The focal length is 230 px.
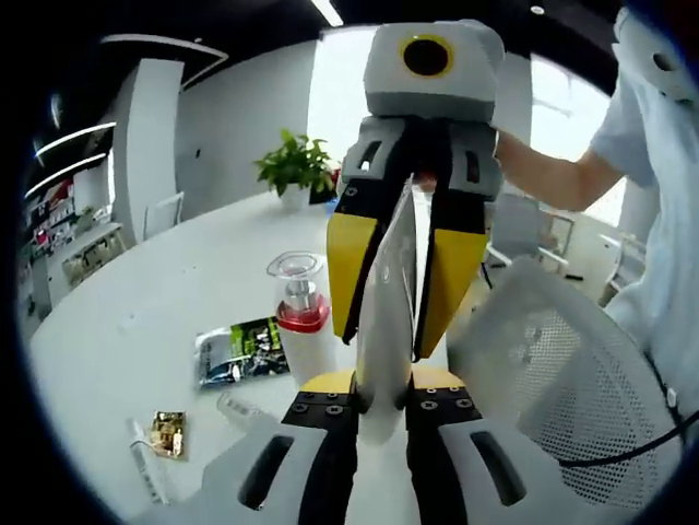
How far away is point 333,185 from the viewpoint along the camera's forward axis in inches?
40.47

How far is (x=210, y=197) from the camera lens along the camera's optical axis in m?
2.296

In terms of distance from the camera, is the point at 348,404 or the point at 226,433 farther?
the point at 226,433

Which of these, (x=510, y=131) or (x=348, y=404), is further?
(x=510, y=131)

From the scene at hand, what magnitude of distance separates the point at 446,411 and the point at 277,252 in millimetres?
578

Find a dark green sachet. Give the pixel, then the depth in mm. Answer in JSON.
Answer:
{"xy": [244, 353], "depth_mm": 261}

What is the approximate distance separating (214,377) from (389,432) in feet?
0.812

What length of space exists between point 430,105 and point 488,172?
0.052m

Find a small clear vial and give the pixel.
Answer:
(237, 408)

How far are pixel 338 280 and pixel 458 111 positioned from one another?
0.373 ft

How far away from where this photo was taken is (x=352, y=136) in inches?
79.76

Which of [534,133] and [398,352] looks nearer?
[398,352]

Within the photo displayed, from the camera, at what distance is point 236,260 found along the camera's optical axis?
1.679 ft

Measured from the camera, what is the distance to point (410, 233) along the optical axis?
76 millimetres

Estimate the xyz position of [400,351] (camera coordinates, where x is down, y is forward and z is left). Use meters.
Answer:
(0.027, 0.072, -0.009)

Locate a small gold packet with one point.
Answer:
(169, 433)

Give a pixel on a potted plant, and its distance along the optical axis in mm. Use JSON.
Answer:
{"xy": [293, 167], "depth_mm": 860}

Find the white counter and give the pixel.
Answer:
(153, 328)

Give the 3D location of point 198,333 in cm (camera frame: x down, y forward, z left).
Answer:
(10.1, 28.0, 27.8)

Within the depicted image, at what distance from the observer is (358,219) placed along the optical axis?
8.9cm

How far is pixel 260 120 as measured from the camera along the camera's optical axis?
193.1cm

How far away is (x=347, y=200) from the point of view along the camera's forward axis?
95 millimetres

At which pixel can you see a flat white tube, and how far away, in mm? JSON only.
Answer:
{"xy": [388, 318], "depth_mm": 68}
